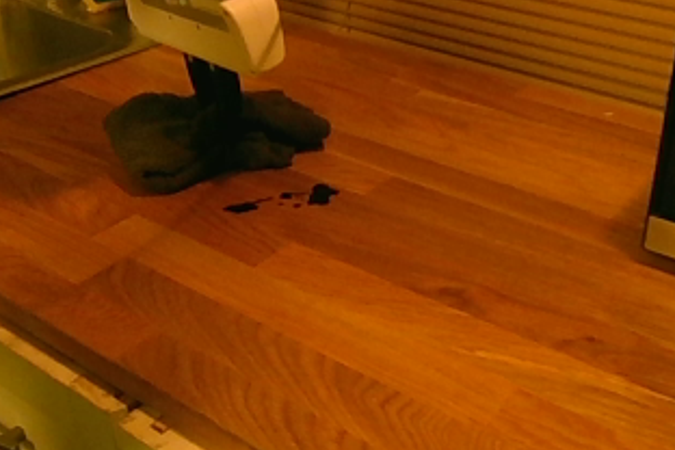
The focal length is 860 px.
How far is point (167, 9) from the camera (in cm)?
79.4
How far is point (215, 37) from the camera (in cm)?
75.1
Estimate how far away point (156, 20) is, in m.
0.814
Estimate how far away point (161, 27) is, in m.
0.814
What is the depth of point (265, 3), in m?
0.716
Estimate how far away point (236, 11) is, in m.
0.701
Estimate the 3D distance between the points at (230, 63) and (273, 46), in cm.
4.8
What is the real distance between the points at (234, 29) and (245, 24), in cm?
1.0
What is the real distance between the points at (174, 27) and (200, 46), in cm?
4.0
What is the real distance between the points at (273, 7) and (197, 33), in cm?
8.9
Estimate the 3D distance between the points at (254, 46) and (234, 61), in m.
0.038
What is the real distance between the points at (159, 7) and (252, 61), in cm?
14.6
